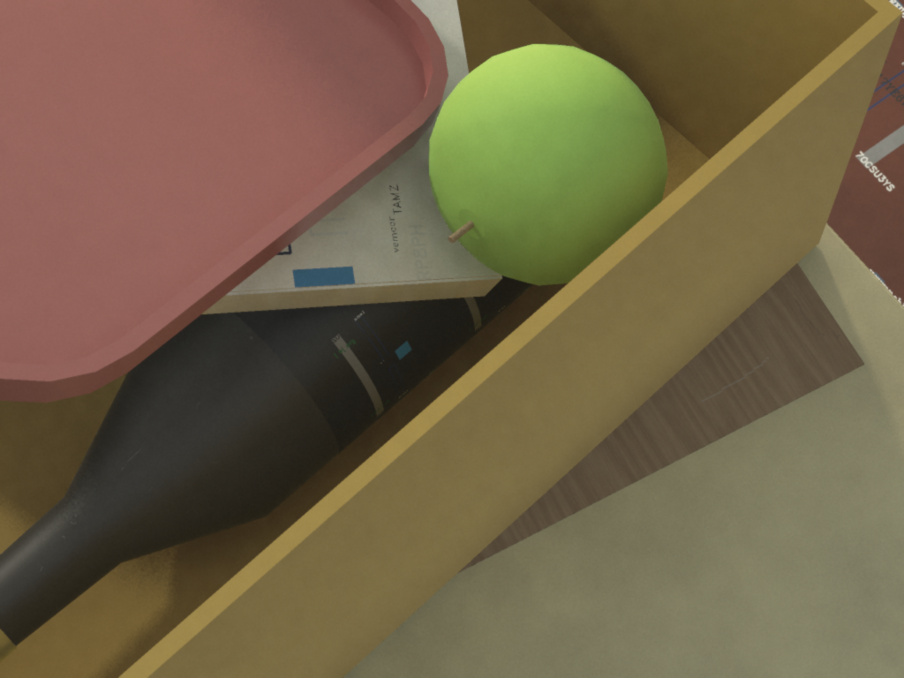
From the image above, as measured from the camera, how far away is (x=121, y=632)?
2.304ft

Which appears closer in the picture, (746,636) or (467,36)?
(746,636)

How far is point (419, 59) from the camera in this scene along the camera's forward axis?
0.671 m

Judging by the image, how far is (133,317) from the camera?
0.573 meters

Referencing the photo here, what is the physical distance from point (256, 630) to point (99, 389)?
0.659ft

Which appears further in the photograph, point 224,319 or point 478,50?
point 478,50

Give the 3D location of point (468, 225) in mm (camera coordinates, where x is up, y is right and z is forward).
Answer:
(38, 5, 619)

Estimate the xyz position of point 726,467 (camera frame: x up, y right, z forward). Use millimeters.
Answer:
(-50, 107, 728)

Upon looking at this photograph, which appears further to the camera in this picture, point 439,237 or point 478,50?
point 478,50

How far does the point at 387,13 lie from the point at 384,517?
19.8 centimetres

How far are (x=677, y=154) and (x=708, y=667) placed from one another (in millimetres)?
217

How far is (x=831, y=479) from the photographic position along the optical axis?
725mm

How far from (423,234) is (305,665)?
0.515 feet

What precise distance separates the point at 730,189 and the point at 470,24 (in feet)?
0.761

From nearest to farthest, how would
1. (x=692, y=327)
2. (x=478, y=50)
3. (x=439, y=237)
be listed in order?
1. (x=439, y=237)
2. (x=692, y=327)
3. (x=478, y=50)

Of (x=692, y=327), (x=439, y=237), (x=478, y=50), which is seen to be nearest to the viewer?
(x=439, y=237)

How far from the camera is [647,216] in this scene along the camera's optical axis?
0.581m

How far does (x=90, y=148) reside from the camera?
0.605 meters

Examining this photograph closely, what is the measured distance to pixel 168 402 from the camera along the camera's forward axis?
2.163ft

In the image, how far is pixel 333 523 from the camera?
0.550m

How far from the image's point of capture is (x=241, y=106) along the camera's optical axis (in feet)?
2.080

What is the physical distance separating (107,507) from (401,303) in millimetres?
128

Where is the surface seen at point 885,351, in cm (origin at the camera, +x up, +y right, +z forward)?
(-0.5, 17.4, 74.6)
